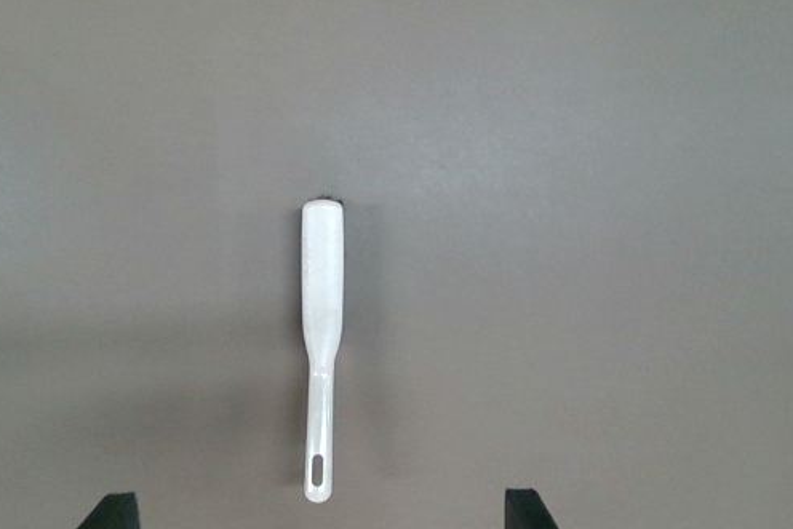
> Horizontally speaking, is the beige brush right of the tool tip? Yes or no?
No.
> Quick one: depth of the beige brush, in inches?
It's about 23.1 inches away.
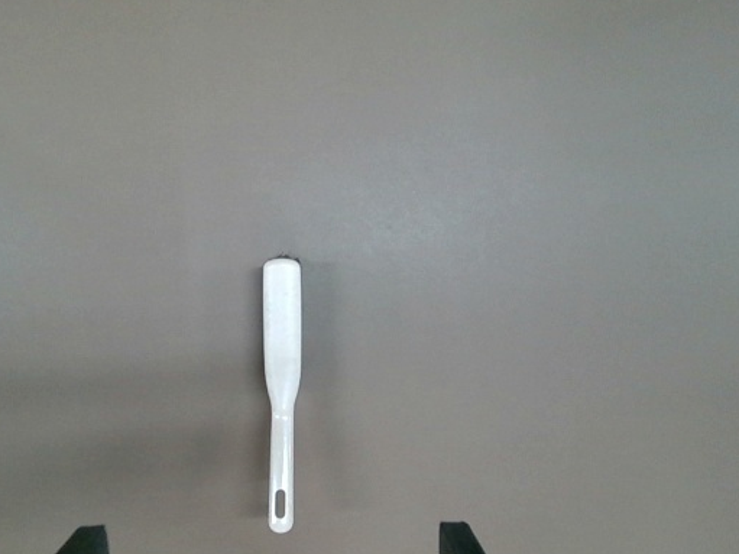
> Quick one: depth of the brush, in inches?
It's about 23.1 inches away.
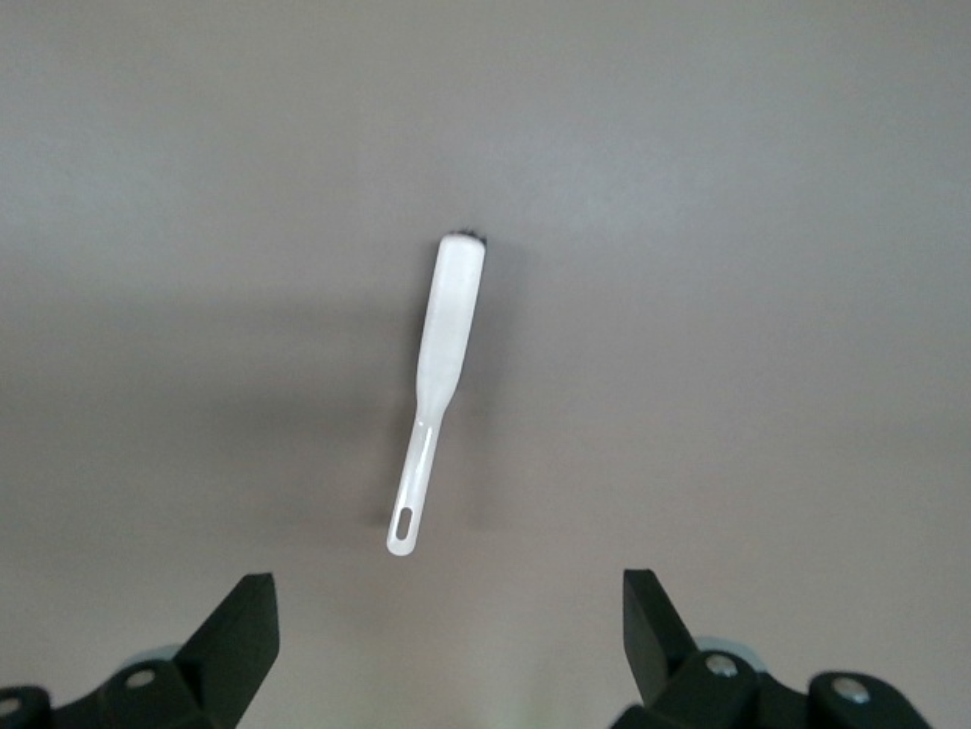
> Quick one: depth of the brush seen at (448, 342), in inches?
It's about 19.9 inches away.
